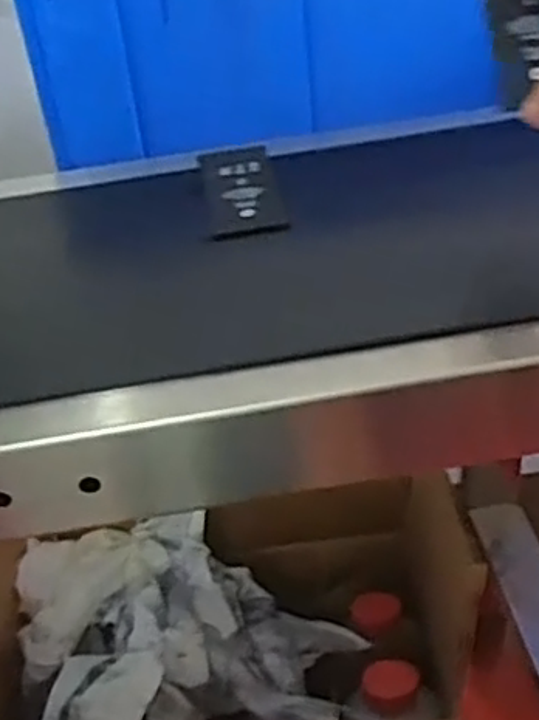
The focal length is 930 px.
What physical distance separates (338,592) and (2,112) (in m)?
0.699

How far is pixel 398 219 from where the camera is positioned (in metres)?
0.602

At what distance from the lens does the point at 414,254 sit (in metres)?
0.608

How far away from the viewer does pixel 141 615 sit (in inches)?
30.32

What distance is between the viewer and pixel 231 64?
689 mm

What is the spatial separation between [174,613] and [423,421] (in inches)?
18.88

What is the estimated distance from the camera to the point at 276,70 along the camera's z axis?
0.695 metres

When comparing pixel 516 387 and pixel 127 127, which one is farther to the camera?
pixel 127 127

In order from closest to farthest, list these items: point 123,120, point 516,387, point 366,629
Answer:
point 516,387 < point 123,120 < point 366,629

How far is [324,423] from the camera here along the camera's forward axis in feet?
1.180

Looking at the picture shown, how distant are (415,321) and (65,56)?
310 mm

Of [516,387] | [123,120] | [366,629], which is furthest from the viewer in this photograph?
[366,629]

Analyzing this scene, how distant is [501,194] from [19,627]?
1.845 feet

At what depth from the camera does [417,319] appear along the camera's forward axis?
614mm

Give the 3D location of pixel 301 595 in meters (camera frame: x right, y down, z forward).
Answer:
(0.031, 0.231, 0.903)

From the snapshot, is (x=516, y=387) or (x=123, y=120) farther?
(x=123, y=120)

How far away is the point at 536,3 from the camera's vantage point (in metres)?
0.415

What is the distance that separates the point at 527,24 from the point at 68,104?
0.379 m

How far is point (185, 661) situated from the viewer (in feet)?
2.449

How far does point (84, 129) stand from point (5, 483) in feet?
1.339

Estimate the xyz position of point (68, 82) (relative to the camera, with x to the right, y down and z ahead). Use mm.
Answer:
(-145, -198, 679)

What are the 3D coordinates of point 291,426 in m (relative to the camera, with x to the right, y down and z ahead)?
(0.009, 0.026, 0.359)
